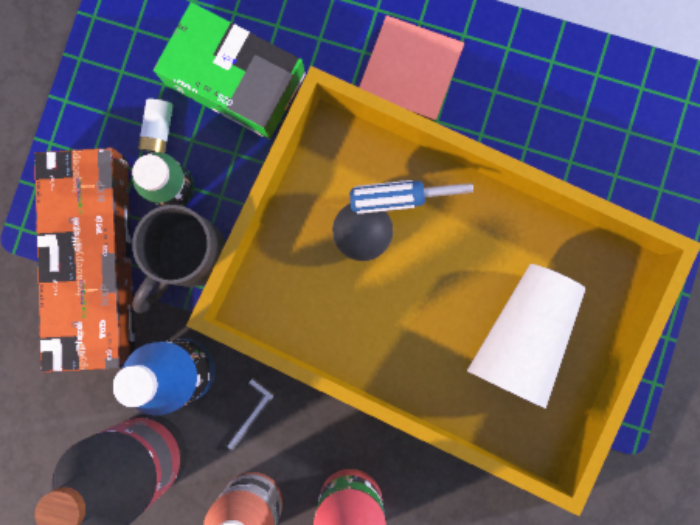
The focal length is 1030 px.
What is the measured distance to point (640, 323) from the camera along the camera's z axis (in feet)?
3.123

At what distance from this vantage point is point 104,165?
93.5 centimetres

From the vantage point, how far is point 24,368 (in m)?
0.996

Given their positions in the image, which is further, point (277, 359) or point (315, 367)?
point (315, 367)

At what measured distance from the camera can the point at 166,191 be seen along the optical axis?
916 millimetres

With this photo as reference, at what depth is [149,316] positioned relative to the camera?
99.8cm

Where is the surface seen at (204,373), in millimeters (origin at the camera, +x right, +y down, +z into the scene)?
(-130, 99, 920)

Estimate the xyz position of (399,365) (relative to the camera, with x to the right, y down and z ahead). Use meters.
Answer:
(0.047, 0.098, 0.989)

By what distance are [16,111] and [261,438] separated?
1.323 feet

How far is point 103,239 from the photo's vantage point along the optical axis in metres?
0.932

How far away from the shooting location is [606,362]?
0.988 m

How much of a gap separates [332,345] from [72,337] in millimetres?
243

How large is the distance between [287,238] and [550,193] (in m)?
0.250

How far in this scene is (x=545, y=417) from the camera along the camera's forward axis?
3.234ft

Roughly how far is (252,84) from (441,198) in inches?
8.34

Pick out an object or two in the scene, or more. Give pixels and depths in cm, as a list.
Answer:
- tile (412, 67): 100.2 cm
- battery (155, 126): 97.9 cm
- bottle (163, 180): 89.2 cm
